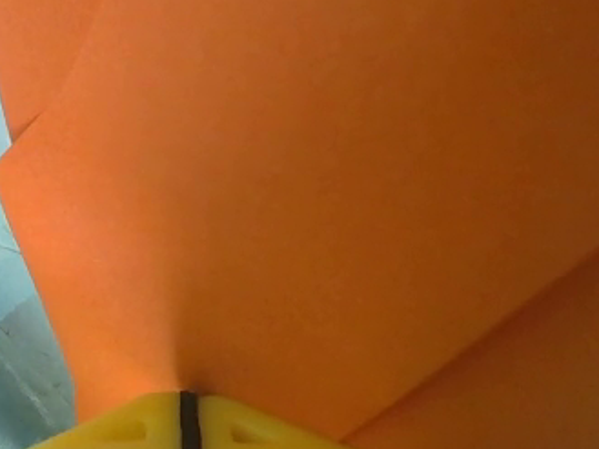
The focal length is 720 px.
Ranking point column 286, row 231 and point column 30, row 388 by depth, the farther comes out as point column 30, row 388.
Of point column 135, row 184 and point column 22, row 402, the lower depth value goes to point column 135, row 184.
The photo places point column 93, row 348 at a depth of 107mm.
